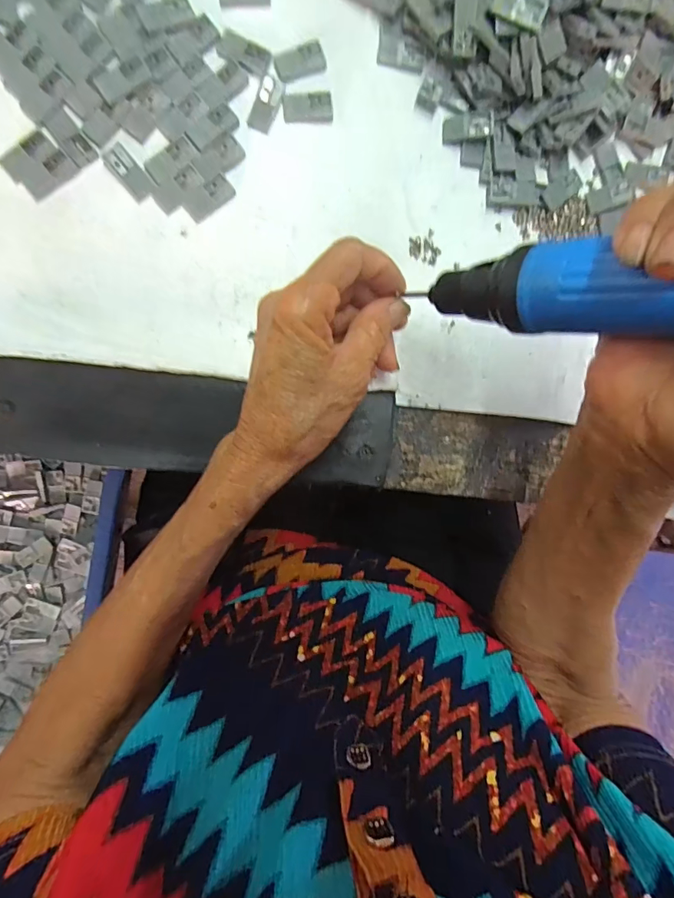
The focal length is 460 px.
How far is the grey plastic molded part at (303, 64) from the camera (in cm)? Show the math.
Opposite edges: (275, 71), (324, 54)
Real size ≈ 2.9 cm
Size in pixels = √((324 − 275)² + (71 − 54)²) = 52 px
Distance = focal length × real size / size in pixels = 460 × 2.9 / 52 = 25.7 cm
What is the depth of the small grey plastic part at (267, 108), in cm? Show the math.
Opposite edges: (274, 76), (256, 131)
Real size ≈ 3.2 cm
Size in pixels = √((274 − 256)² + (131 − 76)²) = 58 px
Distance = focal length × real size / size in pixels = 460 × 3.2 / 58 = 25.4 cm
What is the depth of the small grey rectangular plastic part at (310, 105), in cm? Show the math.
Opposite edges: (282, 107), (332, 107)
Real size ≈ 2.8 cm
Size in pixels = 332 − 282 = 50 px
Distance = focal length × real size / size in pixels = 460 × 2.8 / 50 = 25.8 cm
